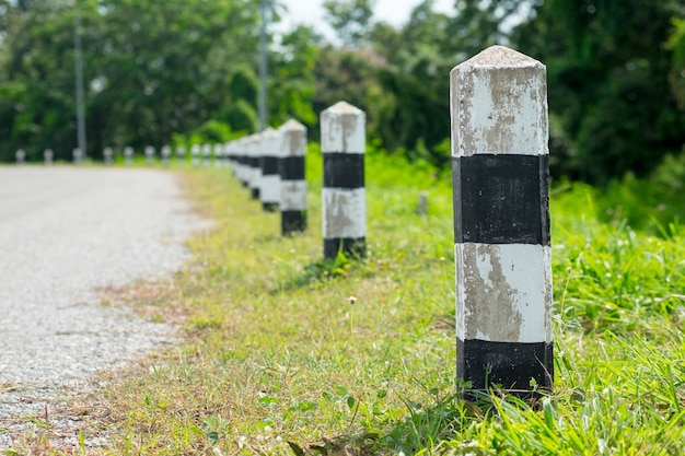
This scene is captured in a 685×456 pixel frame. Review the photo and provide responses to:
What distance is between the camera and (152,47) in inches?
1699

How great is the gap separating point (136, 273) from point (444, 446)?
366 centimetres

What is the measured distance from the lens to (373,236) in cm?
630

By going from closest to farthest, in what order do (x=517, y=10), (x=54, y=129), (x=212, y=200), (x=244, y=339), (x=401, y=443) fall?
(x=401, y=443) < (x=244, y=339) < (x=212, y=200) < (x=517, y=10) < (x=54, y=129)

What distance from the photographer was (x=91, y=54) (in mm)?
43031

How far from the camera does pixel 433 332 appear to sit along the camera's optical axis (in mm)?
3592

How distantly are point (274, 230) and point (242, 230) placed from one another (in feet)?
1.00

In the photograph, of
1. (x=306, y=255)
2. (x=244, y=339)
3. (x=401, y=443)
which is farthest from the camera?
(x=306, y=255)

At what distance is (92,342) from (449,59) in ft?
65.1

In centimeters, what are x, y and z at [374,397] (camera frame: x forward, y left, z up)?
(265, -10, -52)

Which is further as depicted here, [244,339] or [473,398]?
[244,339]

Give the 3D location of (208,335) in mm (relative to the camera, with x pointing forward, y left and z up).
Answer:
(3729, 577, -461)

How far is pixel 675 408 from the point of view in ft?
7.51

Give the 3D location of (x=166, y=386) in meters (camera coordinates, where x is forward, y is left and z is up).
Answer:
(2.88, 0.58, -0.53)

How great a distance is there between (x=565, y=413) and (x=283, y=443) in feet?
2.52

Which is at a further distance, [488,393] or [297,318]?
[297,318]

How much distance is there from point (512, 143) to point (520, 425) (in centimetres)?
80

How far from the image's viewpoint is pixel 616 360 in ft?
9.66

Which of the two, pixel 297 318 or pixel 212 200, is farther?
pixel 212 200

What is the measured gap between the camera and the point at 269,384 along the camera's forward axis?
2859mm

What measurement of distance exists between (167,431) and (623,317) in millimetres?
2001

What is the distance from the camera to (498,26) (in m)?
22.7

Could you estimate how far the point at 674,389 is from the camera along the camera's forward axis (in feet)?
7.73
